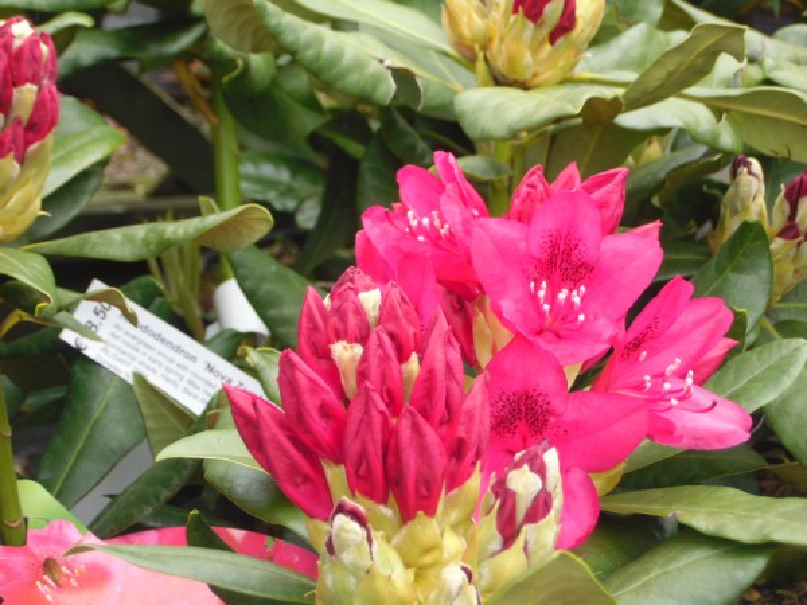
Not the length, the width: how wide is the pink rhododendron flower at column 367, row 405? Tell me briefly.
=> 66 millimeters, roughly.
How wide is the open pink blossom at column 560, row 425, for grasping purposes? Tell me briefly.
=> Approximately 52 millimeters.
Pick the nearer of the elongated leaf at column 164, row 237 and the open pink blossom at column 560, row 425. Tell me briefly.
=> The open pink blossom is nearer.
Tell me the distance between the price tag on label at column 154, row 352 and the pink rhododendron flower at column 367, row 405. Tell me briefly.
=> approx 255 millimeters
